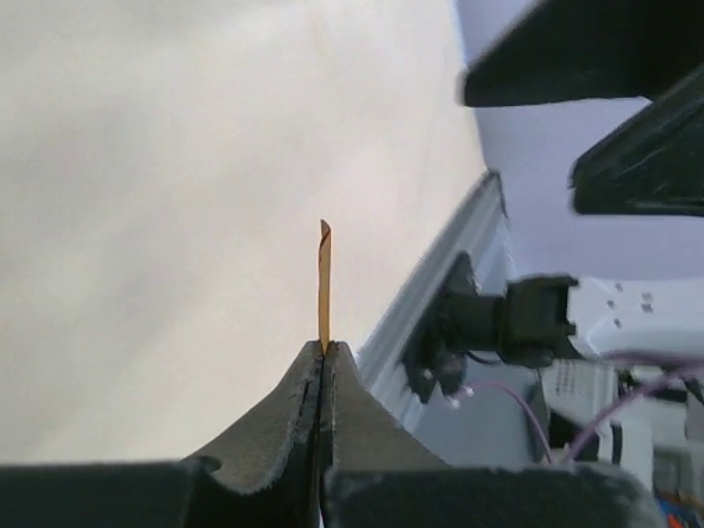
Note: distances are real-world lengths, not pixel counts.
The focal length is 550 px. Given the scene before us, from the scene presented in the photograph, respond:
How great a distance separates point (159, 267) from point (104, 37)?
11.1 cm

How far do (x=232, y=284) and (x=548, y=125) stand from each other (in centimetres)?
56.5

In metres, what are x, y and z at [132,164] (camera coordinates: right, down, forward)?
(-0.105, -0.048, 0.261)

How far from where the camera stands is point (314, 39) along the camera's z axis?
39.2 centimetres

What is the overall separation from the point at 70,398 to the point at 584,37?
0.26 metres

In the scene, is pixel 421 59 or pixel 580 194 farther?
pixel 421 59

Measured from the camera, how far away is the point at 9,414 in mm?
214

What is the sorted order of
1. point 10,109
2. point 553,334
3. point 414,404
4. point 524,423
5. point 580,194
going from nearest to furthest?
1. point 580,194
2. point 10,109
3. point 553,334
4. point 414,404
5. point 524,423

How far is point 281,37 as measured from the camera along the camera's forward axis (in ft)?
1.18

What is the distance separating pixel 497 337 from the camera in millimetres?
552

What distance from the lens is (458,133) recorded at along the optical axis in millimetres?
667

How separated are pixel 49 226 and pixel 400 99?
367mm

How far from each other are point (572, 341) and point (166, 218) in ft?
1.23

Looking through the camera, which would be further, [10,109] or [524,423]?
[524,423]

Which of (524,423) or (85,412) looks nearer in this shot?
(85,412)

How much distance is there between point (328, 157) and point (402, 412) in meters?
0.26

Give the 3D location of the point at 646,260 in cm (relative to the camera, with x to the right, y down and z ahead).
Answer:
(42.3, -0.5, 77.3)

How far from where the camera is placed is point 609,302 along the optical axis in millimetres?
484

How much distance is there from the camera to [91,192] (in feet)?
0.80

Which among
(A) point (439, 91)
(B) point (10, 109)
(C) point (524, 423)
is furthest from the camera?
(C) point (524, 423)

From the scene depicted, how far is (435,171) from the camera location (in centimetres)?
59.7

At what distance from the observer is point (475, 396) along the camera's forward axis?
2.317ft

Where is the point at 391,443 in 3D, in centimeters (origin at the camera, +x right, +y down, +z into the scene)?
(0.6, 2.6, 7.9)
